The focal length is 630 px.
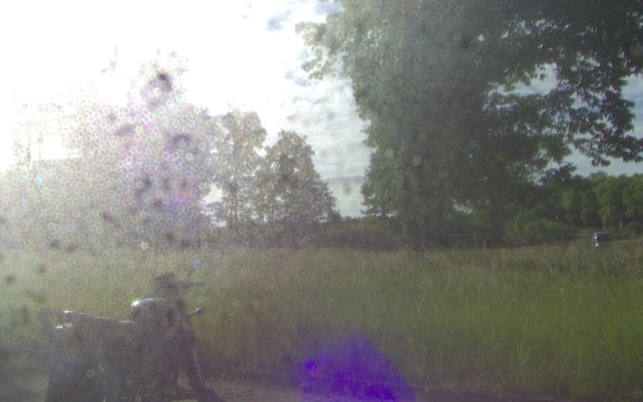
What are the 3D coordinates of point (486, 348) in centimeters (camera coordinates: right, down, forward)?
(161, 141, 649)

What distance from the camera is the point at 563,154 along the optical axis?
31269 millimetres

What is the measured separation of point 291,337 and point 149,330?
2.26m

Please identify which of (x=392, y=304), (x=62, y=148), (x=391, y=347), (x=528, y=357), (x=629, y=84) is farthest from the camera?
(x=62, y=148)

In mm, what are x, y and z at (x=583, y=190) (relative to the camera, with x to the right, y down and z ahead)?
(10907, -402, 28612)

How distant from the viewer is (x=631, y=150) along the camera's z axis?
88.7 feet

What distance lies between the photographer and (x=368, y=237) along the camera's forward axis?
7619 centimetres

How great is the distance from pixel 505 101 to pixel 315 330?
24050 millimetres

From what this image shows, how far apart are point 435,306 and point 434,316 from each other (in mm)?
308

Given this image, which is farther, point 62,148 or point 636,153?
point 62,148

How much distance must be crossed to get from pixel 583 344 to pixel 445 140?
15846 millimetres

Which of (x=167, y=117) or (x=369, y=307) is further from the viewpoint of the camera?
(x=167, y=117)

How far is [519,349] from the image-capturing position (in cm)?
650

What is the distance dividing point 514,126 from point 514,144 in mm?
683

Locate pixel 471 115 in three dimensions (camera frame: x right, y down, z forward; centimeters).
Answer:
(469, -261, 2135)

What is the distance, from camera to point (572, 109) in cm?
2712

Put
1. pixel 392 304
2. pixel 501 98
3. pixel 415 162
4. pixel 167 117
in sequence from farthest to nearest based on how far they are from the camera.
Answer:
1. pixel 167 117
2. pixel 501 98
3. pixel 415 162
4. pixel 392 304

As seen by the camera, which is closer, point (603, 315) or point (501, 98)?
point (603, 315)

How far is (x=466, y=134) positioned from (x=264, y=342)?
595 inches

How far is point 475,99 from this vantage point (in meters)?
21.5

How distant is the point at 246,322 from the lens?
25.6 feet

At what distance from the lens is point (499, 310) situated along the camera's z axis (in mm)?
7411

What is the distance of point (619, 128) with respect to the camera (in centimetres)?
2617
